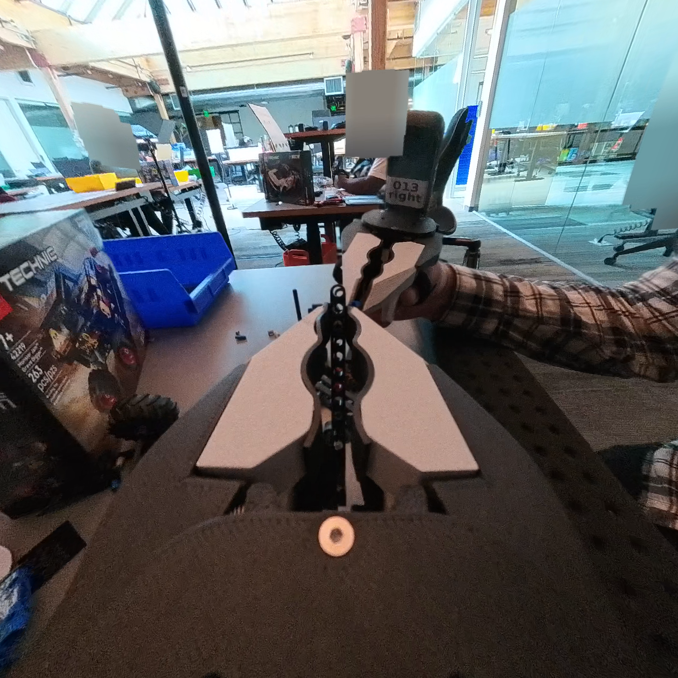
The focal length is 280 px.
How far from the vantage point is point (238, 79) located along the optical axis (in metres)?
5.00

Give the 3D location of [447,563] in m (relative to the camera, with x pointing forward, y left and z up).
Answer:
(0.046, -0.018, -0.036)

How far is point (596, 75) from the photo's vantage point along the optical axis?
2403 millimetres

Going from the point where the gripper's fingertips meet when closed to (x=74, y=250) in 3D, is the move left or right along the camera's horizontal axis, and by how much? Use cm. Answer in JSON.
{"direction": "left", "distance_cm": 27.5}

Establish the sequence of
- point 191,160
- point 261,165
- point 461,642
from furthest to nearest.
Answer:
1. point 191,160
2. point 261,165
3. point 461,642

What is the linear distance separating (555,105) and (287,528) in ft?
13.30

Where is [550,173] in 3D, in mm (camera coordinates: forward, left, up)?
(3541, -2636, 2055)

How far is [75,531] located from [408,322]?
412 millimetres

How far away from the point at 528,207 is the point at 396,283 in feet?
15.04

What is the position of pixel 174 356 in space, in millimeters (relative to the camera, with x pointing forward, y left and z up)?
(403, 233, -24)

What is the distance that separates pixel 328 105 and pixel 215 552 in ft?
19.66

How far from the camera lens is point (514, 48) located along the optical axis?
2985 mm

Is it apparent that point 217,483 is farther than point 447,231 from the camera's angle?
No

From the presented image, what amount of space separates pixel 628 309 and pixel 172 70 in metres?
1.65

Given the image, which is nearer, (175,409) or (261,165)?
(175,409)

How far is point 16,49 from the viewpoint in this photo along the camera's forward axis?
4437 millimetres

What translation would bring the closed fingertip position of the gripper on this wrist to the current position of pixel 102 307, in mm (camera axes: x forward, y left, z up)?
(167, 266, 20)

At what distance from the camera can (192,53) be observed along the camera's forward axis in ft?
15.51

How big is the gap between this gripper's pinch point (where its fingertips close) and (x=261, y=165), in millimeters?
1989

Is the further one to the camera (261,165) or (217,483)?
(261,165)

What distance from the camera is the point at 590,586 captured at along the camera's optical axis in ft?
0.15

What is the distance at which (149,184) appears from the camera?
2.44 meters

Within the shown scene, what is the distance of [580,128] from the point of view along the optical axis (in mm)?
2841

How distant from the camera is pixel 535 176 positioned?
3.46 meters

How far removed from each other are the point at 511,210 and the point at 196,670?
469.0 cm

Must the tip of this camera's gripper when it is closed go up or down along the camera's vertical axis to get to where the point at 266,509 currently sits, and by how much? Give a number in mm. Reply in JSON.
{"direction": "down", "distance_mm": 49}

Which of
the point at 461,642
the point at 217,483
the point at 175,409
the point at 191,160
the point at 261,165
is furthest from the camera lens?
the point at 191,160
